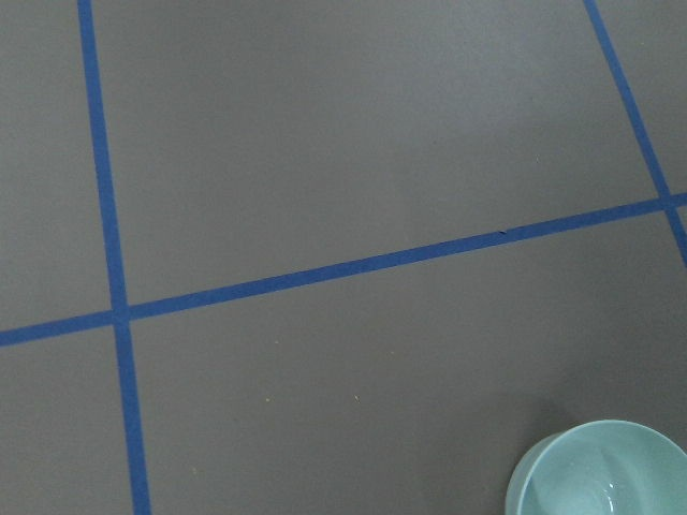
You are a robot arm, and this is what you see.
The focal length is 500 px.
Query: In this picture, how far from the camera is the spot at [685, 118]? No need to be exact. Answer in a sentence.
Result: It's roughly 39 centimeters from the lens.
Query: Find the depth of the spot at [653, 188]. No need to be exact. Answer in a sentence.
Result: The camera is 38 centimeters from the spot at [653, 188].
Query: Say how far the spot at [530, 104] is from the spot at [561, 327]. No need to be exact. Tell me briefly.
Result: About 17 centimeters, straight-line.
